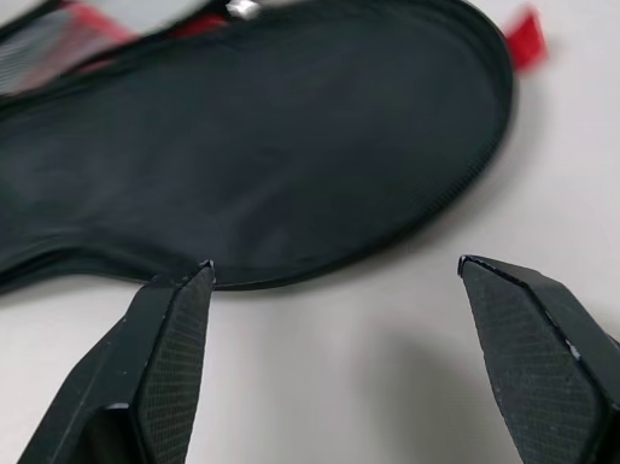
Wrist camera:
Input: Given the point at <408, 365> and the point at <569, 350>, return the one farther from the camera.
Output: point at <408, 365>
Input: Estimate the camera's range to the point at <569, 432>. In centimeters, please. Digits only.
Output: 6.7
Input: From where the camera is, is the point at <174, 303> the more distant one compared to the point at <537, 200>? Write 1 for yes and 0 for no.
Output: 0
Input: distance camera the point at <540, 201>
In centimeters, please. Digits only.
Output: 15.3
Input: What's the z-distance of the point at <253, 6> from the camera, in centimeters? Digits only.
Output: 25.3
